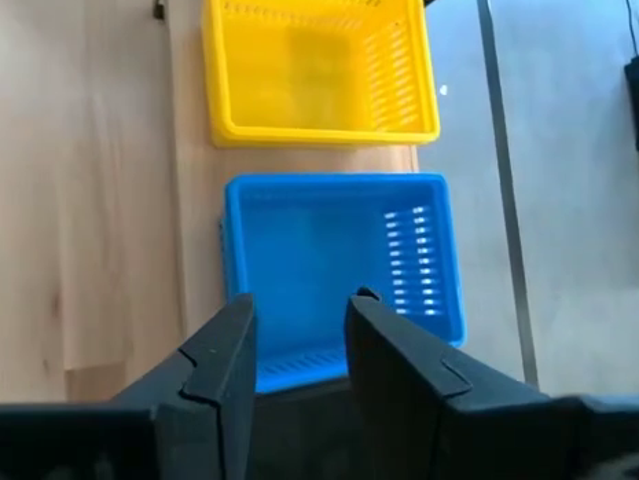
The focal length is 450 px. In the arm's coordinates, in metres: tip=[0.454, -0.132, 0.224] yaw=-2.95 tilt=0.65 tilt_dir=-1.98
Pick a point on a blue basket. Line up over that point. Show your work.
Blue basket: at (335, 266)
Where the gripper would land: (147, 309)
Error right in the picture ≈ 0.140 m
Error up in the picture ≈ 0.035 m
Picture right, in the arm's axes = (cos(yaw), sin(yaw)) = (cos(-2.95), sin(-2.95)) = (-0.982, -0.190)
Picture up, in the arm's axes = (-sin(yaw), cos(yaw)) = (0.190, -0.982)
Move = error right × picture right + error up × picture up = 0.140 × (-0.982, -0.190) + 0.035 × (0.190, -0.982) = (-0.131, -0.061) m
Target = tip + move = (0.454, -0.132) + (-0.131, -0.061) = (0.323, -0.193) m
Distance to move = √((-0.131)² + (-0.061)²) = 0.145 m
Lined up before moving (within 0.02 m)? 0.145 ≥ 0.02, so no
